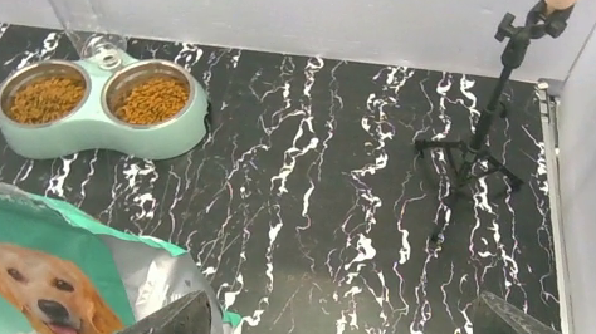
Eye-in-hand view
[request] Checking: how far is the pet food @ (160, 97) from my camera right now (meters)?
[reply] Looks like 0.741 m.
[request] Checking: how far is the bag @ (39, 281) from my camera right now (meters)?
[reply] Looks like 0.334 m.
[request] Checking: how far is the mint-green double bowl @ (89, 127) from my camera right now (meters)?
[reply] Looks like 0.700 m.
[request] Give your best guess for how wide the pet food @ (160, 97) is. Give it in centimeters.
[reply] I'd say 10.9 cm.
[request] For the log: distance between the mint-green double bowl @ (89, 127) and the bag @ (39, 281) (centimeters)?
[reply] It comes to 44.0 cm.
